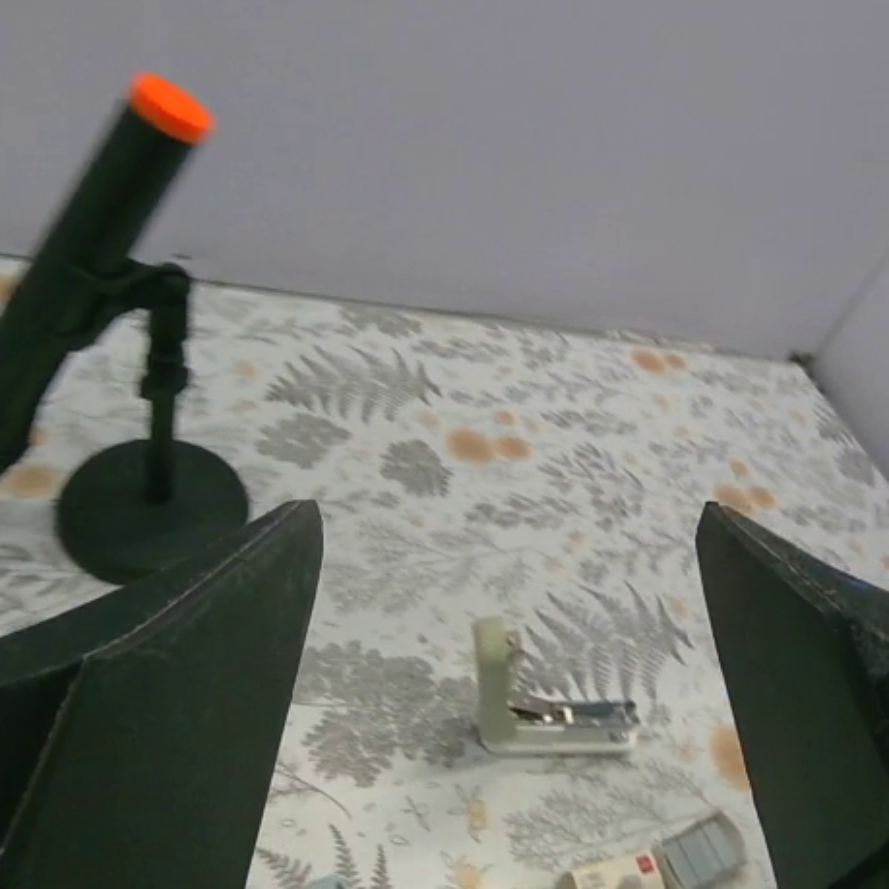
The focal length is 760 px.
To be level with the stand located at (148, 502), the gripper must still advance 19cm.
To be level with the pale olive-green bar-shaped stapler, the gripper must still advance 7cm.
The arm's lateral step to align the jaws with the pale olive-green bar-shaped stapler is 1cm to the right.
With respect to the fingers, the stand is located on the left.
